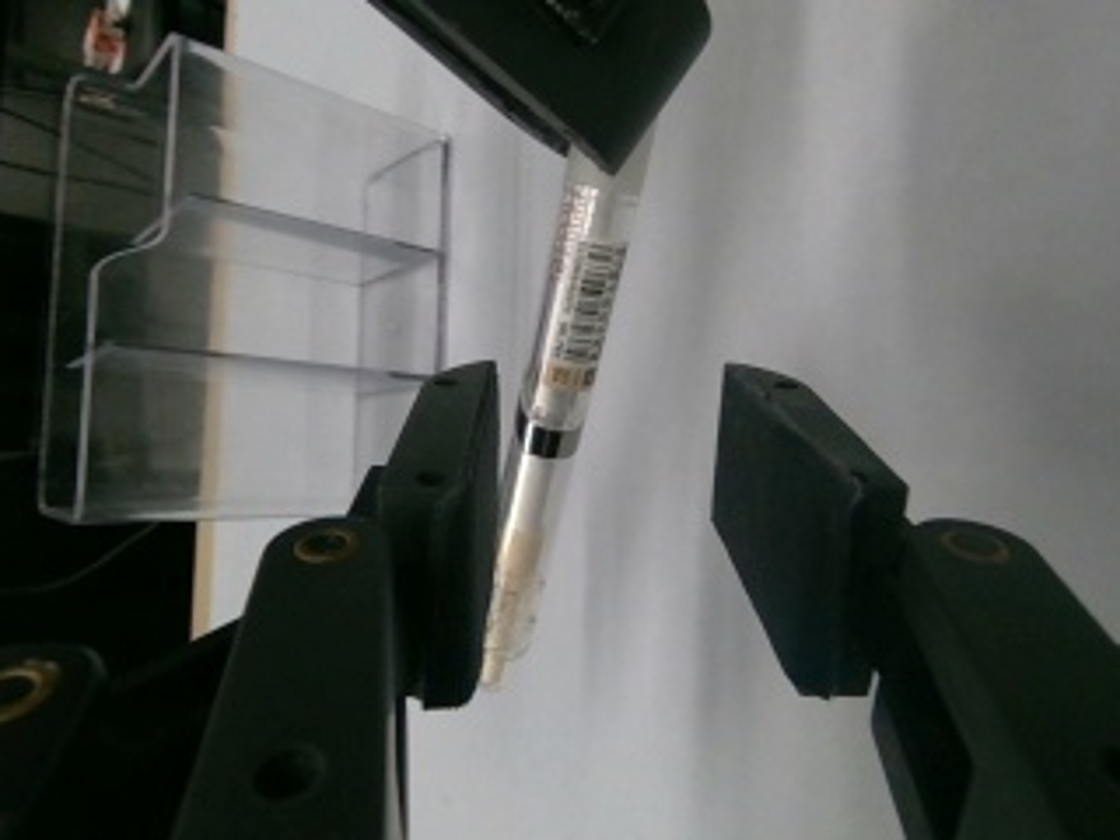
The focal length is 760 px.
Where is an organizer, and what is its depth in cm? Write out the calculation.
Pixel: (246, 316)
Edge pixels: (234, 516), (262, 68)
Size in the image = √((262 - 234)² + (516 - 68)²) = 449 px
Physical size ≈ 12.3 cm
Depth = focal length · physical size / size in the image = 760 · 12.3 / 449 = 20.8 cm
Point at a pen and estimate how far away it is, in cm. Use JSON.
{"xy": [600, 201], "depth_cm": 11.4}
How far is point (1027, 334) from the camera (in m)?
0.124
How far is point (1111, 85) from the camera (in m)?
0.117
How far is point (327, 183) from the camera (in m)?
0.224
